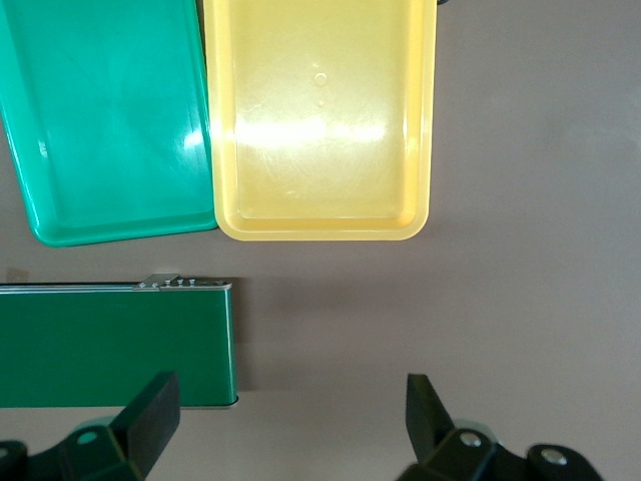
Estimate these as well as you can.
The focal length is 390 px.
Sideways adjustment for the yellow tray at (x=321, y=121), in cm? For the fingers to line up with the yellow tray, the hand should shift 1.1cm right.
Should the arm shift up or down, in the image from its camera, to be aimed at the yellow tray? To line up on the yellow tray, the camera view shows the gripper should go up.
How far away along the pointing direction is the yellow tray from the gripper fingertips, in cm? In the pointing direction, the distance still to close between the jaws and the yellow tray is 34.3cm.
